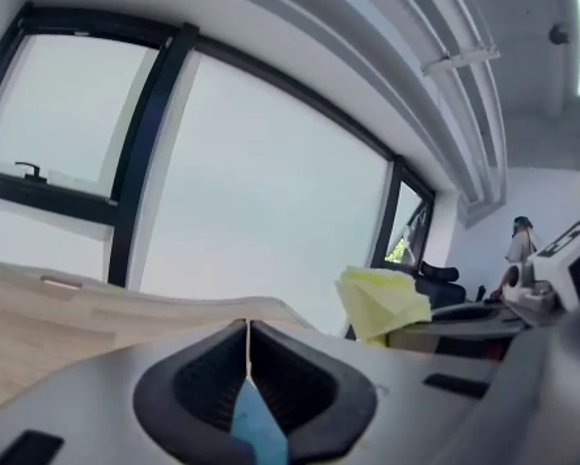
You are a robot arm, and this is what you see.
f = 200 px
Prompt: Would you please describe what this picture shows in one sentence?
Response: A close-up, wide-angle view shows a black gripper in front of a light surface, with a yellow cloth-like item, large dark-framed windows, pipes along the ceiling and a person in the background.

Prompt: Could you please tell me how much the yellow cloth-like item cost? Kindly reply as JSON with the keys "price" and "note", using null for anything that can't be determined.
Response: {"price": null, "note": "The price can't be told from the photo."}

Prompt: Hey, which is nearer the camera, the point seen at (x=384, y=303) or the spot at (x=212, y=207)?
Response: The point seen at (x=384, y=303).

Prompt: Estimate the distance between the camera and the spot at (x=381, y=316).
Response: Approximately 5.8 in.

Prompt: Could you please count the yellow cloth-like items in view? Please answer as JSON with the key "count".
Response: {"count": 1}

